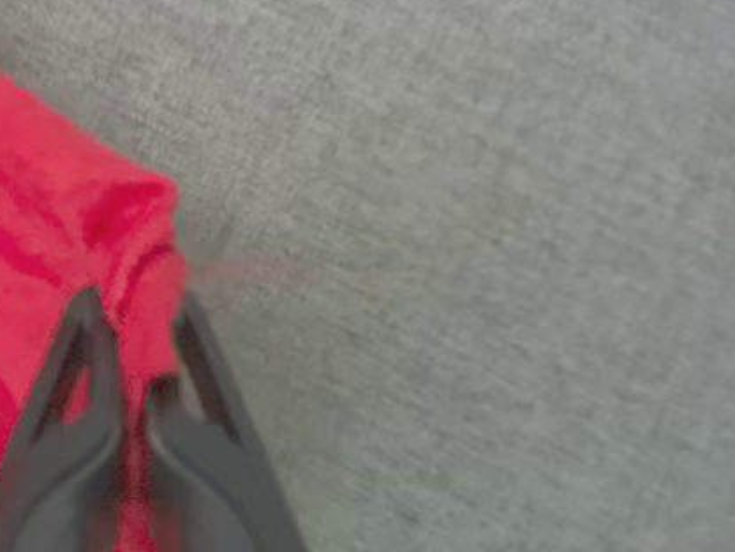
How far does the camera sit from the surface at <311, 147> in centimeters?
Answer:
About 15cm
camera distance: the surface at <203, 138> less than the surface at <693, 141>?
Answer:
Yes
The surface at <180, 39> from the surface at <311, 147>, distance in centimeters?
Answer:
About 3cm
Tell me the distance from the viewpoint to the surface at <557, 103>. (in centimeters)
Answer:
About 16cm
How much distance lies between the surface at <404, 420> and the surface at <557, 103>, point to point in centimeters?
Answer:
About 6cm
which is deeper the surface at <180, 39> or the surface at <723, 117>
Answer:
The surface at <723, 117>
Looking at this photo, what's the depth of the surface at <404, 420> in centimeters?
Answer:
About 15cm
